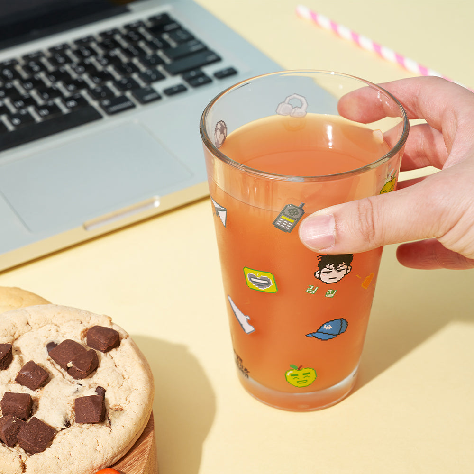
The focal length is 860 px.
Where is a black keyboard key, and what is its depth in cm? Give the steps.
Position in the image: (192, 62)
Edge pixels: (165, 69), (217, 55)
Size in the image = sqrt((217 - 165)**2 + (69 - 55)**2) = 54 px
Real size ~ 3.5 cm
Depth = focal length * real size / size in the image = 860 * 3.5 / 54 = 55.7 cm
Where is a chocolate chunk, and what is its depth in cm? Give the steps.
Position in the image: (35, 436)
Edge pixels: (19, 445), (50, 426)
Size in the image = sqrt((50 - 19)**2 + (445 - 426)**2) = 36 px
Real size ~ 1.3 cm
Depth = focal length * real size / size in the image = 860 * 1.3 / 36 = 31.1 cm
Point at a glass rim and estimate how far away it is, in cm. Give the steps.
Position in the image: (310, 177)
Edge pixels: (199, 130), (408, 130)
Size in the image = 408 - 199 = 209 px
Real size ~ 7.4 cm
Depth = focal length * real size / size in the image = 860 * 7.4 / 209 = 30.4 cm
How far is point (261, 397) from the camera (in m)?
0.374
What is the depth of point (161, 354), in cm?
39.5
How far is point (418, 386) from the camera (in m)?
0.379
